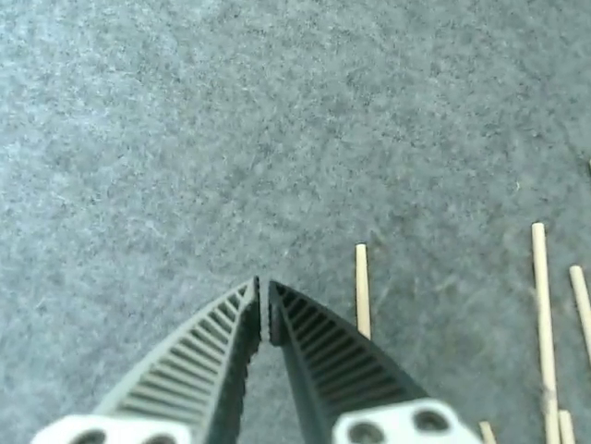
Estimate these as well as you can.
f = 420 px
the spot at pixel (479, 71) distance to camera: 23.3 cm
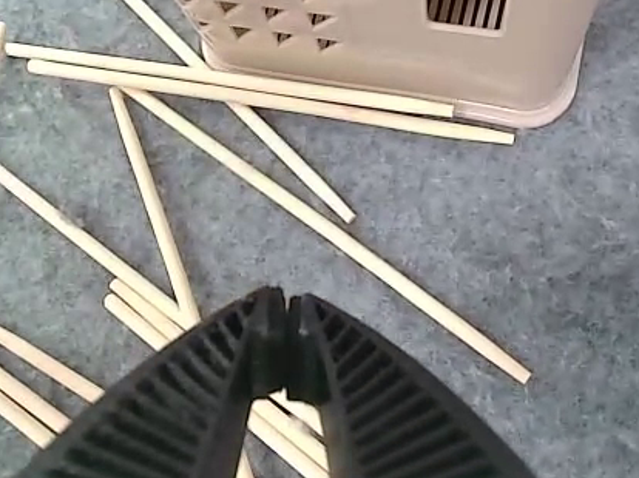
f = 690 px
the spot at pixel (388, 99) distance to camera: 25.3 cm
